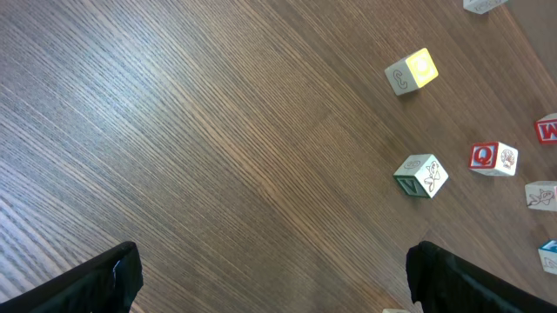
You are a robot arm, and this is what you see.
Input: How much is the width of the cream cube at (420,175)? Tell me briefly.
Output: Somewhere near 0.041 meters.
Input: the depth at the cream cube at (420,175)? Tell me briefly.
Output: 0.257 meters from the camera.
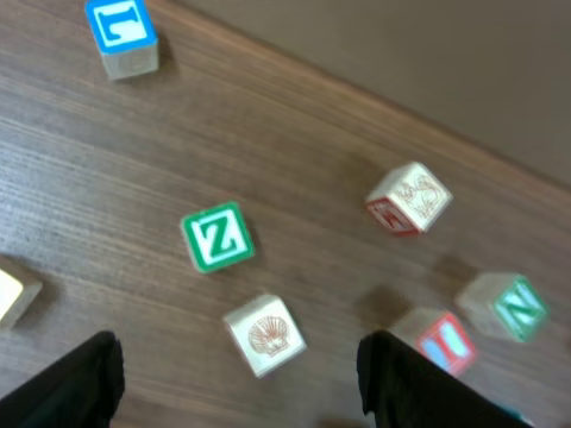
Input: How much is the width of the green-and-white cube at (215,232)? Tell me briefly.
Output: Somewhere near 0.031 meters.
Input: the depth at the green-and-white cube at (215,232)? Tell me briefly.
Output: 0.200 meters from the camera.
